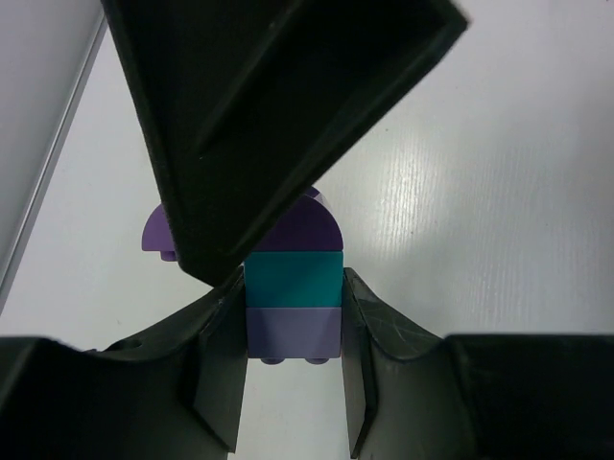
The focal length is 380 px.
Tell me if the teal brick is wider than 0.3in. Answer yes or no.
Yes.
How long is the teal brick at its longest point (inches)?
1.2in.
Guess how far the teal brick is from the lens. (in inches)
4.7in.
